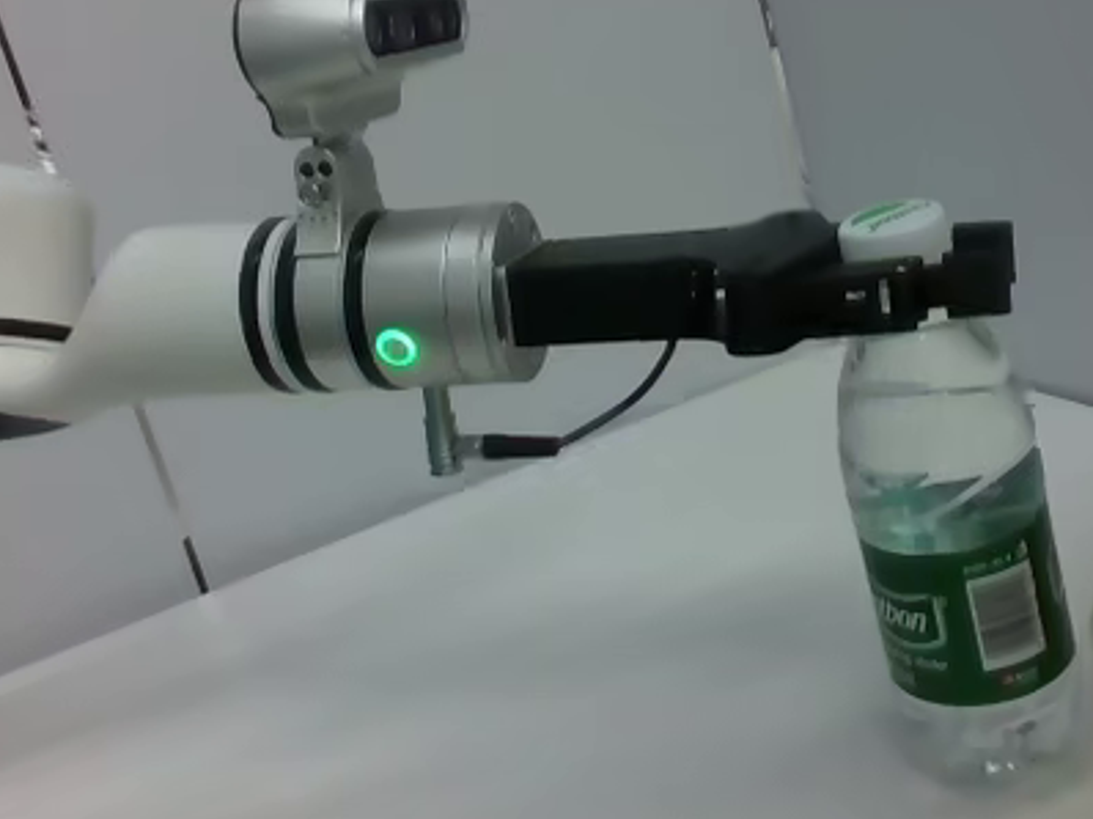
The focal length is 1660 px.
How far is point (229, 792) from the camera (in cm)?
66.0
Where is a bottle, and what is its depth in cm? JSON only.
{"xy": [943, 465], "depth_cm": 51.0}
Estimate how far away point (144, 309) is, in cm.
54.3
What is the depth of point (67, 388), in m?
0.554
